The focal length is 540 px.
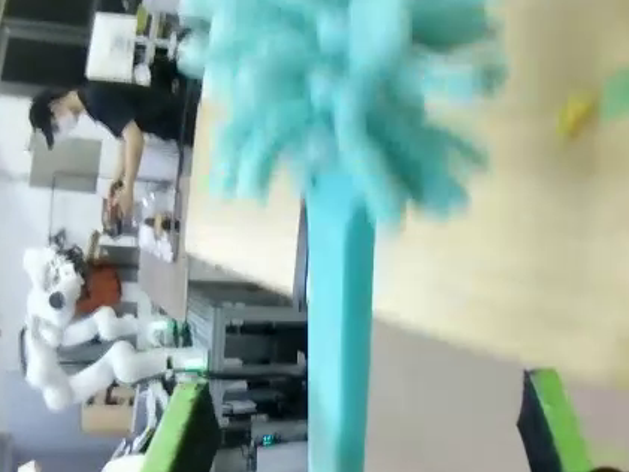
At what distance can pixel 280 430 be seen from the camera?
2.424 metres

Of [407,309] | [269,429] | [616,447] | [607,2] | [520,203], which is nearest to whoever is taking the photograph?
[607,2]

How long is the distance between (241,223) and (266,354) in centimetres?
206.6

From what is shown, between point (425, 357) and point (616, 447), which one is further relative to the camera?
point (425, 357)

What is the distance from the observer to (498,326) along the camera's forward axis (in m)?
0.222

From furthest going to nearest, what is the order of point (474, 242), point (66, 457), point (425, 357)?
1. point (66, 457)
2. point (425, 357)
3. point (474, 242)

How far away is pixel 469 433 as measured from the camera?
0.685 meters

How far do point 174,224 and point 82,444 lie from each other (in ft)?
16.595

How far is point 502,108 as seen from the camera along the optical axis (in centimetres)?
22.7

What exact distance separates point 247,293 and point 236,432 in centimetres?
93.1

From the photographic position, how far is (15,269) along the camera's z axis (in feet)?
17.884

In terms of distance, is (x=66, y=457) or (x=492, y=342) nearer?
(x=492, y=342)

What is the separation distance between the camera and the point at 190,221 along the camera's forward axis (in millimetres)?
692

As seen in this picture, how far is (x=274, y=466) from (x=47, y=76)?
4.931 meters

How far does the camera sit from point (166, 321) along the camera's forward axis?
278.7 centimetres

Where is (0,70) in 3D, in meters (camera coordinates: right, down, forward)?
(-3.474, -1.790, 5.044)

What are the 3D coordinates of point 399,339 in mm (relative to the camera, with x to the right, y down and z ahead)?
(136, 167, 846)

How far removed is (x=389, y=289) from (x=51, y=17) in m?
6.205

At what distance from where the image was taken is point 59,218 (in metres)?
5.633

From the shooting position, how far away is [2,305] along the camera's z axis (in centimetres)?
540.8

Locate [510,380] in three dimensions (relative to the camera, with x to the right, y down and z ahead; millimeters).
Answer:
(244, 183, 631)

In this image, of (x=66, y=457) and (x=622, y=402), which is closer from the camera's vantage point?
(x=622, y=402)

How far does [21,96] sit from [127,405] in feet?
13.275
